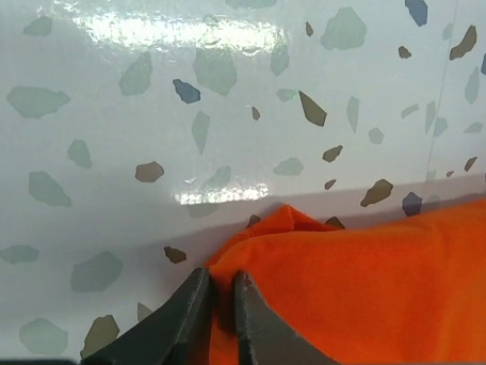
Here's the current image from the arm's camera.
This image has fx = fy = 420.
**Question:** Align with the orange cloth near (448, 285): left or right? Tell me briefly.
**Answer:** Right, no doubt.

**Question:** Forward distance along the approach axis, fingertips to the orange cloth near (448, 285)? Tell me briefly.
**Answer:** It's 2.0 cm.

